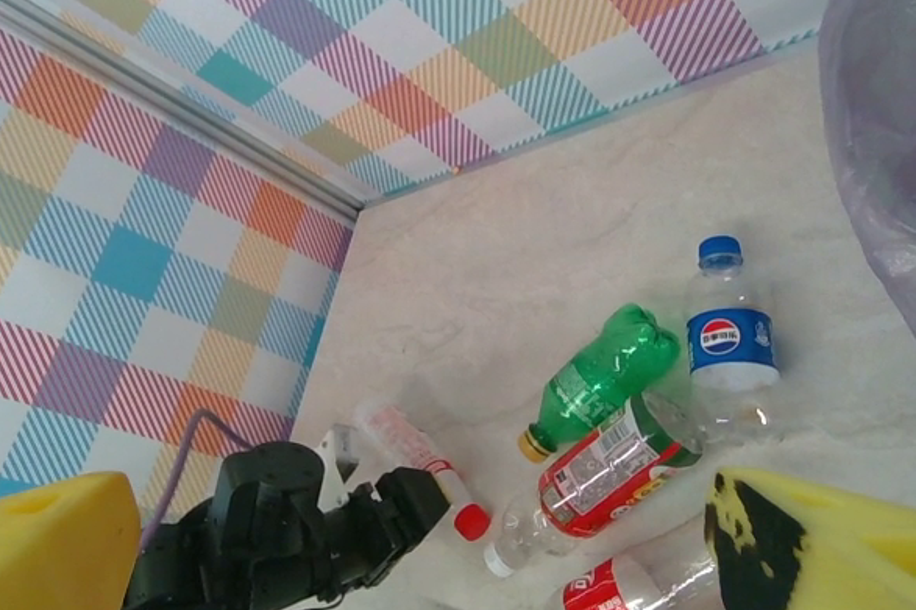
Sliding the green bottle at [632, 353] straight sideways out of the frame, which way is the shorter trip, left or right?
Answer:
right
During a right-to-left gripper sweep in the camera's view, is the green bottle at [632, 353] reached after or before the gripper's present spot?
Answer:
before
